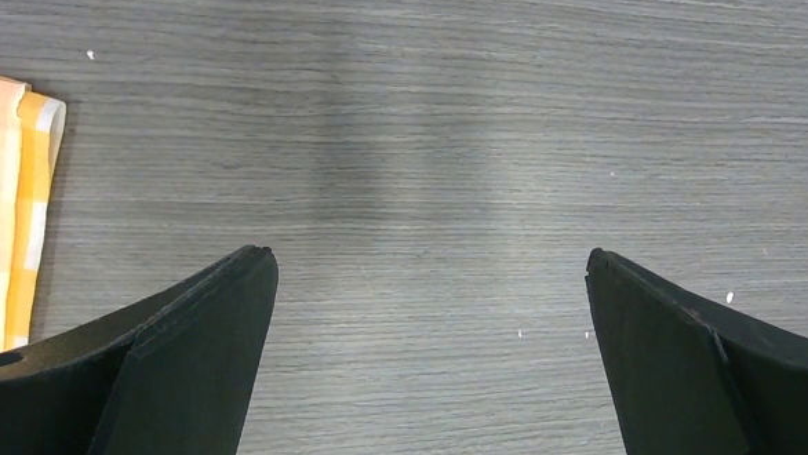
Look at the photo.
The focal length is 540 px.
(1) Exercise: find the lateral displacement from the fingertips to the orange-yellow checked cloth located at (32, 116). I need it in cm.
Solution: left: 13.9 cm
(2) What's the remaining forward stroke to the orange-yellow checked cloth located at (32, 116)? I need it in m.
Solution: 0.060 m
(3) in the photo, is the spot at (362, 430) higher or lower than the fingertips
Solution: lower
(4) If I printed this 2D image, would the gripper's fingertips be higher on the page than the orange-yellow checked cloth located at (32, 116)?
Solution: no
